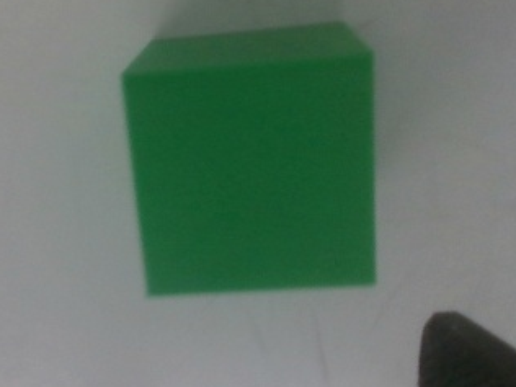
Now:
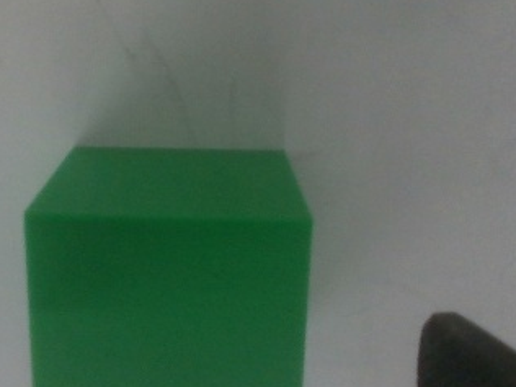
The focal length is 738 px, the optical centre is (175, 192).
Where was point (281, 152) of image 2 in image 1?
[341, 23]
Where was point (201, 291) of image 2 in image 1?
[280, 130]
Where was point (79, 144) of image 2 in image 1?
[156, 37]
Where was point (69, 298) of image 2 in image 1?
[166, 147]
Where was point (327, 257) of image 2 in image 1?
[391, 119]
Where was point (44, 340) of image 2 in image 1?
[148, 187]
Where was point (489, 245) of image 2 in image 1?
out of view
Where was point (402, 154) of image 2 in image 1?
[455, 13]
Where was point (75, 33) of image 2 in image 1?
out of view
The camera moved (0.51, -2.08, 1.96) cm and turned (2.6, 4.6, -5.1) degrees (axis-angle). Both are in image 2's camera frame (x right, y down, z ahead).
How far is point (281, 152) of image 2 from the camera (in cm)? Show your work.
In image 1: (341, 23)
Lens distortion: small
With the camera's turn undone = (341, 23) rotated by (-2.6, -4.6, 5.1) degrees = (291, 73)
Disparity in y = 73 - 152 = -79 px
Pixels from centre = 73 - 192 = -119 px
Depth = (focal length * move down - pixels from centre * move ahead) / disparity = (738 * (-2.08) - (-119) * 1.96) / (-79) = (-1535.04 - (-233.24)) / (-79) = -1301.8 / (-79) = 16.5 cm
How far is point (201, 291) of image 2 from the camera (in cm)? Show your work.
In image 1: (280, 130)
Lens distortion: small
With the camera's turn undone = (280, 130) rotated by (-2.6, -4.6, 5.1) degrees = (224, 171)
Disparity in y = 171 - 291 = -120 px
Pixels from centre = 171 - 192 = -21 px
Depth = (focal length * move down - pixels from centre * move ahead) / disparity = (738 * (-2.08) - (-21) * 1.96) / (-120) = (-1535.04 - (-41.16)) / (-120) = -1493.88 / (-120) = 12.4 cm
